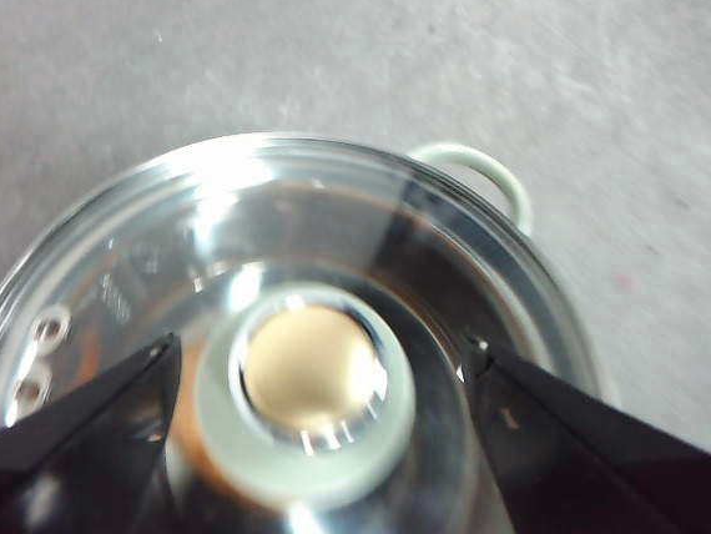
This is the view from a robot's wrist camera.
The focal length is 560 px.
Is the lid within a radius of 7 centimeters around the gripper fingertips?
Yes.
